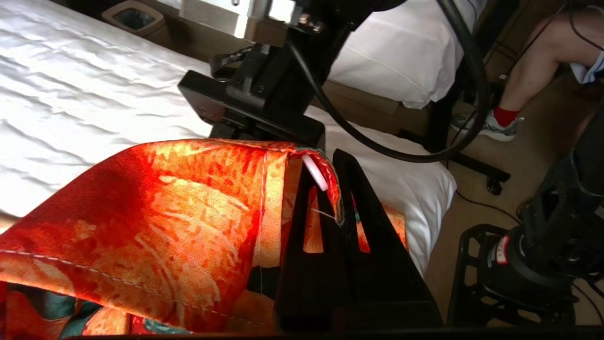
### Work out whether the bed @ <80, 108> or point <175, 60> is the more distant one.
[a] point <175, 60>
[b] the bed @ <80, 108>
[a]

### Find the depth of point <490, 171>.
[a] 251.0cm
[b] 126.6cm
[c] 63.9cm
[b]

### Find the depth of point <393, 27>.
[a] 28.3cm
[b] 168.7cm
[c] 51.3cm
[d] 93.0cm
[d]

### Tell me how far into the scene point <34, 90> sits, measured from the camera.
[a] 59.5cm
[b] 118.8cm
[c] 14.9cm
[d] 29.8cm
[a]

